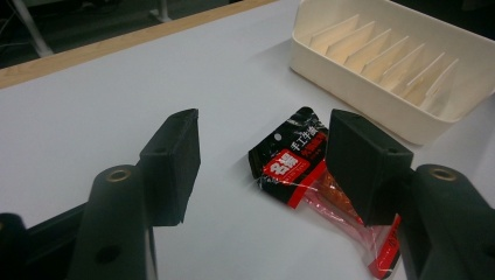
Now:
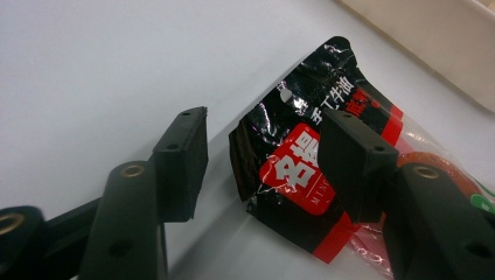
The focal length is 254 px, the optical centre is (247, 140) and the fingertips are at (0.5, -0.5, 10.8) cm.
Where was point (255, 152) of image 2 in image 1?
[261, 160]
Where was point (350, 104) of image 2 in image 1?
[314, 140]
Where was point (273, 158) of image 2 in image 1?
[269, 163]
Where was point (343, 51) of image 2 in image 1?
[309, 114]
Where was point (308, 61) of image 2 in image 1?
[291, 119]
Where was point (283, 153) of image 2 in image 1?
[274, 161]
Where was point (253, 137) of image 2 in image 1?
[261, 155]
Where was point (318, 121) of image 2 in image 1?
[294, 148]
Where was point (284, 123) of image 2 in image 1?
[275, 149]
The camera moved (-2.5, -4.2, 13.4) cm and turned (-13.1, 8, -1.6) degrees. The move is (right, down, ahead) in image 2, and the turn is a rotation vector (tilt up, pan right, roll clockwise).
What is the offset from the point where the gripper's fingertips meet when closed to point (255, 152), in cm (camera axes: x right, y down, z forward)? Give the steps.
In image 1: (261, 160)
Lens distortion: small
With the camera's turn undone = (261, 160) rotated by (13.1, -8, 1.6) degrees = (226, 101)
Parallax in y = 101 − 152 = -51 px
Pixels from centre = 101 − 140 = -39 px
Depth = (focal length × move down − pixels from centre × move ahead) / parallax = (254 × (-4.2) − (-39) × 13.4) / (-51) = (-1066.8 − (-522.6)) / (-51) = -544.2 / (-51) = 10.7 cm
Right of the camera = (x − centre x) × depth / focal length = (255 − 247) × 10.7 / 254 = 0.3 cm
Down from the camera = (y − centre y) × depth / focal length = (152 − 140) × 10.7 / 254 = 0.5 cm
Offset = (right, down, depth) − fingertips = (0.3, 0.5, 10.7) − (0.5, -0.5, 10.8) = (-0.2, 1.0, -0.1) cm
Between the fingers? yes
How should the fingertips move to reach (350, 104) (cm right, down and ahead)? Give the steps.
In image 1: (314, 140)
Lens distortion: small
With the camera's turn undone = (314, 140) rotated by (13.1, -8, 1.6) degrees = (279, 83)
Parallax in x = 279 − 350 = -71 px
Pixels from centre = 279 − 247 = 32 px
Depth = (focal length × move right − pixels from centre × move ahead) / parallax = (254 × (-2.5) − 32 × 13.4) / (-71) = (-635 − 428.8) / (-71) = -1063.8 / (-71) = 15.0 cm
Right of the camera = (x − centre x) × depth / focal length = (350 − 247) × 15.0 / 254 = 6.1 cm
Down from the camera = (y − centre y) × depth / focal length = (104 − 140) × 15.0 / 254 = -2.1 cm
Offset = (right, down, depth) − fingertips = (6.1, -2.1, 15.0) − (0.5, -0.5, 10.8) = (5.6, -1.6, 4.2) cm
Between the fingers? no
